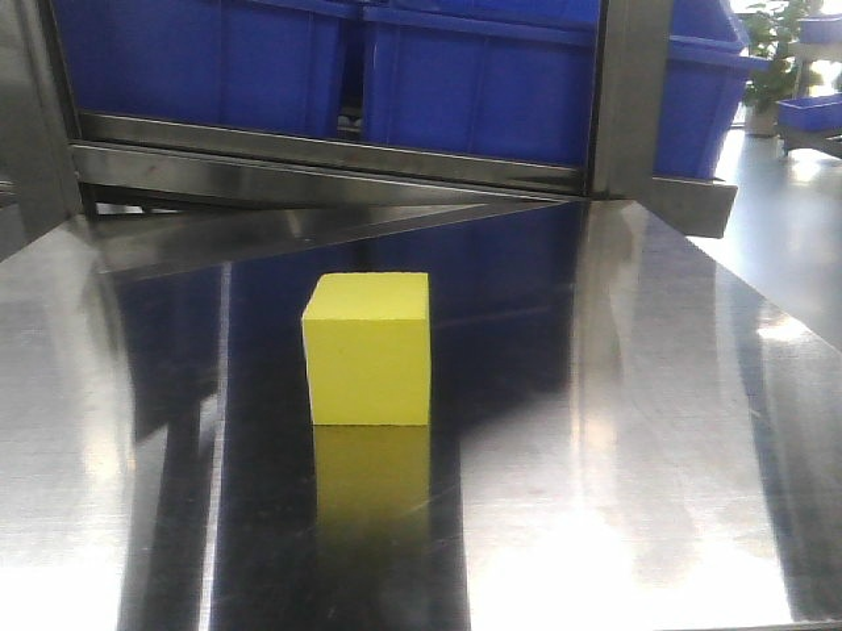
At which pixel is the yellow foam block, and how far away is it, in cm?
(367, 337), 30.9 cm
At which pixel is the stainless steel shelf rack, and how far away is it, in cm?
(95, 191), 73.3 cm
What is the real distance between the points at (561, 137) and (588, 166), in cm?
5.7
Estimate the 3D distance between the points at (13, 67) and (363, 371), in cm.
57.3
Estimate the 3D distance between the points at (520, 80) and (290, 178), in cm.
29.3
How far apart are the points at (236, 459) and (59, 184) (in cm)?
52.5
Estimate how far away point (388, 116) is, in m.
0.770
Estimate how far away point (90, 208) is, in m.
0.740
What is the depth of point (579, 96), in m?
0.769
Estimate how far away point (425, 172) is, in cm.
76.5
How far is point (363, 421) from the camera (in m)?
0.327
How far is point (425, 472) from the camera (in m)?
0.338
